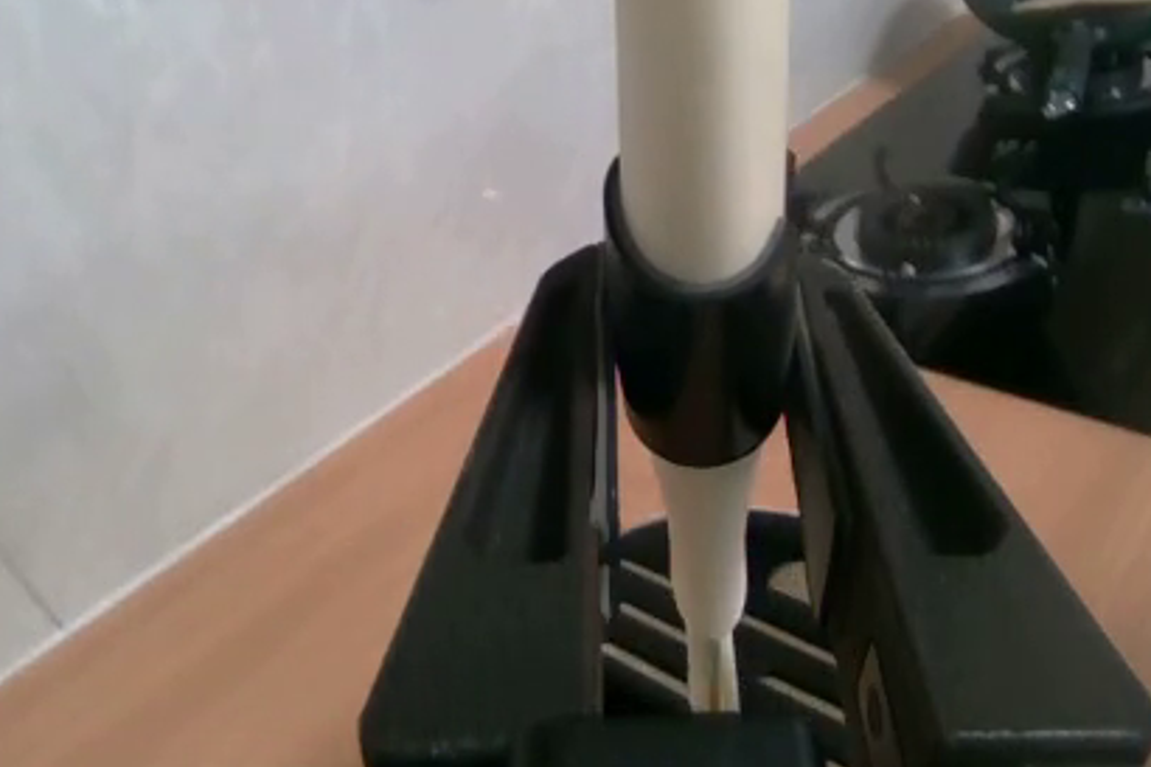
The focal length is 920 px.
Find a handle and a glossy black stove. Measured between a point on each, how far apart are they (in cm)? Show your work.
Handle: at (1065, 91), depth ≈ 85.0 cm
Glossy black stove: at (1127, 268), depth ≈ 70.8 cm
Gap across the image ≈ 17.4 cm
Depth gap = 85.0 − 70.8 = 14.2 cm
Total distance = √(gap across the image² + depth gap²) = √(17.4² + 14.2²) = 22.5 cm
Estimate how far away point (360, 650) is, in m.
0.527
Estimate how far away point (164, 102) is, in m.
0.572
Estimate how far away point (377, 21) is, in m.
0.665
